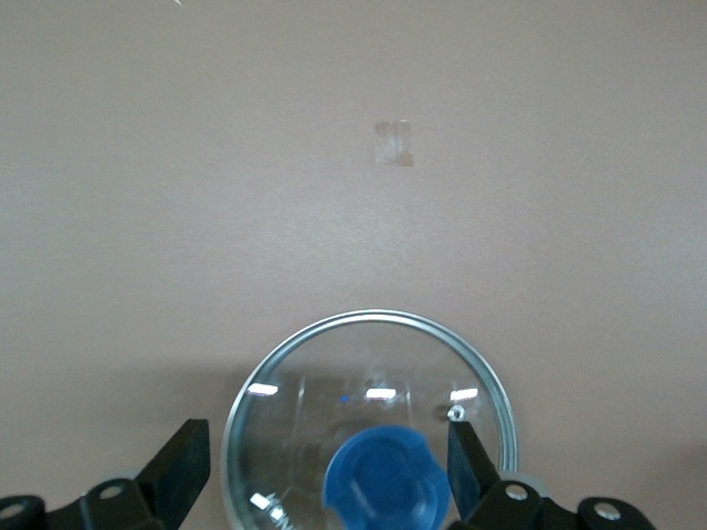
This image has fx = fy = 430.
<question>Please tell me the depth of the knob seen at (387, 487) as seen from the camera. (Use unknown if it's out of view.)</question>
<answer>Close to 0.199 m.</answer>
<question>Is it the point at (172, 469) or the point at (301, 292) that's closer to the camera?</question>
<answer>It looks like the point at (172, 469) is nearer.</answer>
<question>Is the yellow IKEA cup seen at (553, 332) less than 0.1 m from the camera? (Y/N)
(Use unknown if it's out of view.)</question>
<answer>unknown</answer>
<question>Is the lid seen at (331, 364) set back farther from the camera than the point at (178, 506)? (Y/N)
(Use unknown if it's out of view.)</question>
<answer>Y</answer>
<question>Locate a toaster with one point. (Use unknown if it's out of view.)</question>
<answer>unknown</answer>
